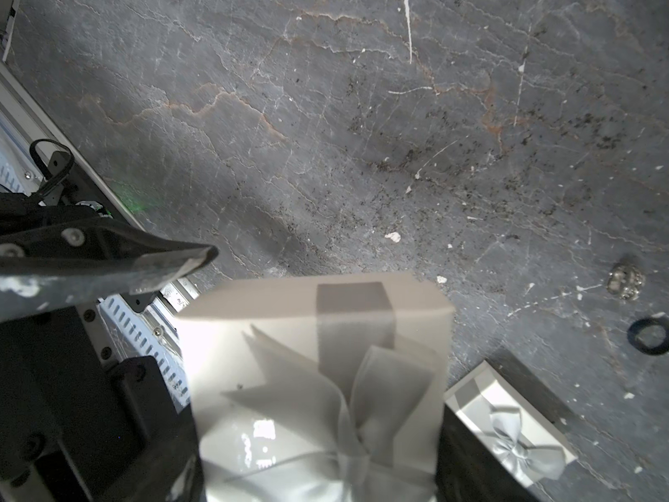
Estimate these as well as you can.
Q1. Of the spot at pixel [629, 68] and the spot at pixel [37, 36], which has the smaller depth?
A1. The spot at pixel [629, 68].

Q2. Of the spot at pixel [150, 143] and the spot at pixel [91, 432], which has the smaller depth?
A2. The spot at pixel [91, 432].

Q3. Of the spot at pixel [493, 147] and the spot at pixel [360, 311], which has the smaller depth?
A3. The spot at pixel [360, 311].

